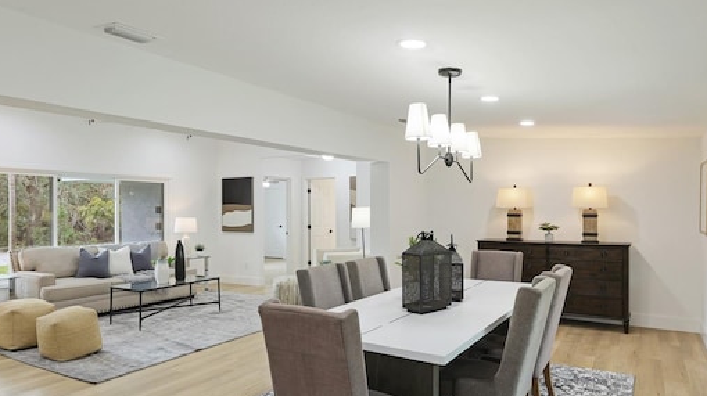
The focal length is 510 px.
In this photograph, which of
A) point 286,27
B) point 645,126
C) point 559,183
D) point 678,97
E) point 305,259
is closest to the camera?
point 286,27

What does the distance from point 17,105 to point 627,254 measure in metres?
5.62

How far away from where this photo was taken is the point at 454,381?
8.57 feet

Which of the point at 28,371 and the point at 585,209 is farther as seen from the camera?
the point at 585,209

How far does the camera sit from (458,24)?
8.12 feet

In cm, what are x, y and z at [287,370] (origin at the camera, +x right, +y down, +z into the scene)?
(-27, 71, 207)

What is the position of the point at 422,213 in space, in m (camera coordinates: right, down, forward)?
(0.92, 0.21, 6.77)

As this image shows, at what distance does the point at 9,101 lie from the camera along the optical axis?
2612mm

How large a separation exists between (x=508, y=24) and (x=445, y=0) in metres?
0.45

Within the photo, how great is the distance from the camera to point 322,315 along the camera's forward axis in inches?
75.5

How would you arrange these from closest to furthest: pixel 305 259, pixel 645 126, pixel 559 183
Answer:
pixel 645 126 < pixel 559 183 < pixel 305 259

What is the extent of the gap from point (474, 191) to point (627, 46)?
13.1 feet

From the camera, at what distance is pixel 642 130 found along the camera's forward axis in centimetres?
544

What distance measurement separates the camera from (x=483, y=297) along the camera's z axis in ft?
11.3

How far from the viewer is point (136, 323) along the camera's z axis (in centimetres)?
588

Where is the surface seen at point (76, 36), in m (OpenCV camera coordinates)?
(-1.47, -0.86, 2.78)

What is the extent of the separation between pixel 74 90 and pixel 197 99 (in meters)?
0.82

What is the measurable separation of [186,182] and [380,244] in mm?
4227

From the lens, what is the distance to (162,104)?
3226 mm

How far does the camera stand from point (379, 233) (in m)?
6.03

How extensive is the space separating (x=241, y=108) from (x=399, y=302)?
5.99 ft

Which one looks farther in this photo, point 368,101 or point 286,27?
point 368,101

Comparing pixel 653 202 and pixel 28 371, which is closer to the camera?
pixel 28 371
